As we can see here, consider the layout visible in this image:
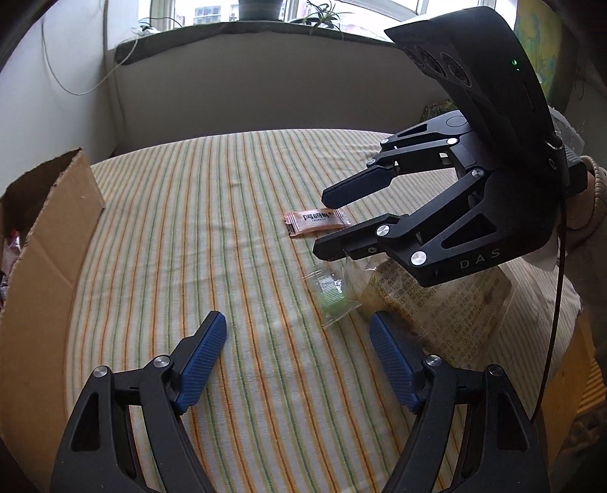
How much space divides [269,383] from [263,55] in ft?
2.293

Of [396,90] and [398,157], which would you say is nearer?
[398,157]

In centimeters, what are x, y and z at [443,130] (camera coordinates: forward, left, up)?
(11.8, -9.5, 8.1)

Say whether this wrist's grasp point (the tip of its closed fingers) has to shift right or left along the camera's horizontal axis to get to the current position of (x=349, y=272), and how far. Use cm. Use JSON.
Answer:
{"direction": "right", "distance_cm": 3.1}

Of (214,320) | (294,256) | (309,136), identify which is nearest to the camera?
(214,320)

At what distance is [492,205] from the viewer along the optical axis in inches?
2.89

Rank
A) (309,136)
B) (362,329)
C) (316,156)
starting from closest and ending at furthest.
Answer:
1. (362,329)
2. (316,156)
3. (309,136)

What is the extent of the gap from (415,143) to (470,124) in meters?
0.055

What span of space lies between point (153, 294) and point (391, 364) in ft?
0.441

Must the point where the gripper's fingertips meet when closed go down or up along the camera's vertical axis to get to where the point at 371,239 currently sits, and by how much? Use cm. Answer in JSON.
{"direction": "up", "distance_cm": 4.2}

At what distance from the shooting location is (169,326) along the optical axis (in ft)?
0.364

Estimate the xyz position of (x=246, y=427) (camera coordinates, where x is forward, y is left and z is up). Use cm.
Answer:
(8.5, 2.5, -8.2)

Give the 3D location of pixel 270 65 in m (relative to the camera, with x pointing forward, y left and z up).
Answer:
(0.485, 0.079, 0.515)

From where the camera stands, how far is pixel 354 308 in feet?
0.434

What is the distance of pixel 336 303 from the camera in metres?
0.134

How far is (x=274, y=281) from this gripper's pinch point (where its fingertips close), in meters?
0.024

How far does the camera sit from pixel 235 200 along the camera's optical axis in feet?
0.592

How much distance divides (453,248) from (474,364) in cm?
7.1

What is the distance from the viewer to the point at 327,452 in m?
0.080

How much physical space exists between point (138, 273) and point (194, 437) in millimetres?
106

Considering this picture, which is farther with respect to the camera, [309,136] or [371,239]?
[309,136]

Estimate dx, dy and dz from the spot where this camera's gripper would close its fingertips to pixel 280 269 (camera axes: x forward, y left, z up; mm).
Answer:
(14, 11, 24)

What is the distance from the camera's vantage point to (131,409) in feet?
0.249

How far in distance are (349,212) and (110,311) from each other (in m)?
0.192

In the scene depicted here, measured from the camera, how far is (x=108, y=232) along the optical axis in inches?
5.69

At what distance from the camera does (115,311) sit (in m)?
0.109
